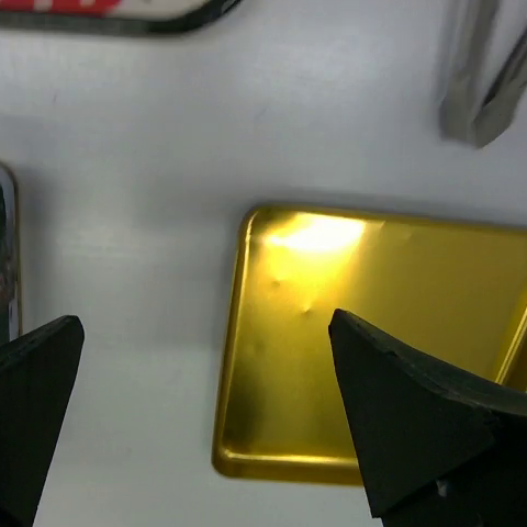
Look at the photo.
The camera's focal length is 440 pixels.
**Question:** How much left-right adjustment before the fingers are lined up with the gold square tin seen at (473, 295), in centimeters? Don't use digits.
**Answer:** right by fifteen centimetres

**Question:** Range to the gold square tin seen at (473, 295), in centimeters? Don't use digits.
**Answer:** twenty-four centimetres

